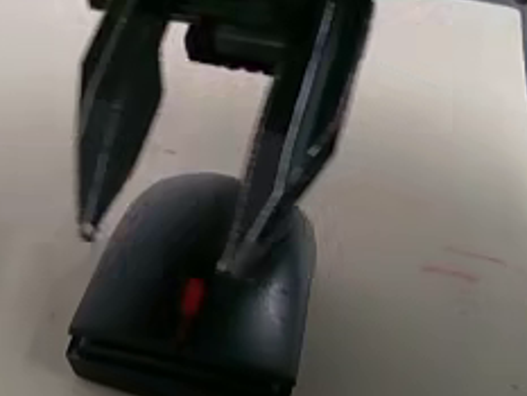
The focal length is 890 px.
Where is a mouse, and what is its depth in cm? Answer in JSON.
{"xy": [170, 331], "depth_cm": 23.4}
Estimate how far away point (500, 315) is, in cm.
29.7
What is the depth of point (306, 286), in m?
0.27
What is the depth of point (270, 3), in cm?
22.6
